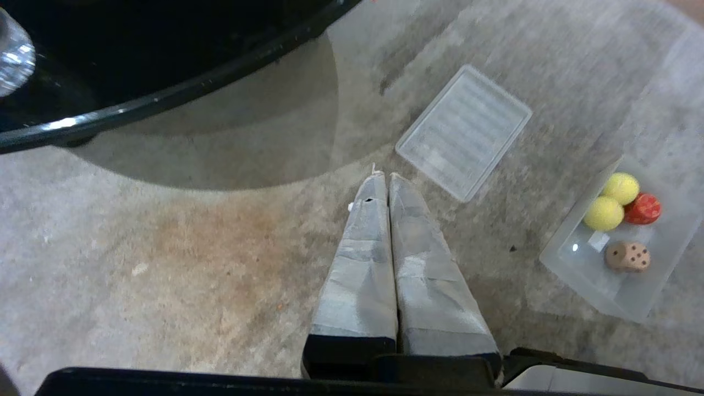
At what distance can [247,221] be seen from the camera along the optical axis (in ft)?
2.176

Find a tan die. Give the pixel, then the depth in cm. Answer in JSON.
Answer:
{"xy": [628, 256], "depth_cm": 65.0}

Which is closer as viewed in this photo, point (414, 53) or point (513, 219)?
point (513, 219)

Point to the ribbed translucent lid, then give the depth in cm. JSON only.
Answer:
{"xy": [463, 131], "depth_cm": 74.6}

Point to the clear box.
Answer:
(574, 272)

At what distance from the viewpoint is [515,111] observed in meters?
0.767

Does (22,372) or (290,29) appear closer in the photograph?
(290,29)

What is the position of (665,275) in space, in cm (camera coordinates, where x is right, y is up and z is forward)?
(55.3, -12.0, 62.0)

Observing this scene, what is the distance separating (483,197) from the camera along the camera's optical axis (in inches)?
28.05

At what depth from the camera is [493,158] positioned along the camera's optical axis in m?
0.735

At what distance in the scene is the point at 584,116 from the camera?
0.782 metres

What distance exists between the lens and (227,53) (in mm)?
255

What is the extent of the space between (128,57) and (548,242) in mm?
729

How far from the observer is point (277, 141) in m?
0.710

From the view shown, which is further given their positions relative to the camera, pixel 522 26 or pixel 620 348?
pixel 522 26

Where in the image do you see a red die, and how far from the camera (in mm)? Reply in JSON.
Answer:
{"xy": [642, 209], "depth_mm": 674}

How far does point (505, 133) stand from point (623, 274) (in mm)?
358

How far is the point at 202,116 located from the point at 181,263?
0.294m

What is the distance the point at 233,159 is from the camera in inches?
27.29

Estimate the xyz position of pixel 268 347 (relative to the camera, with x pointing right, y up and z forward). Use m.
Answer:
(-0.142, -0.242, 0.610)

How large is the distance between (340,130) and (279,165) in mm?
144
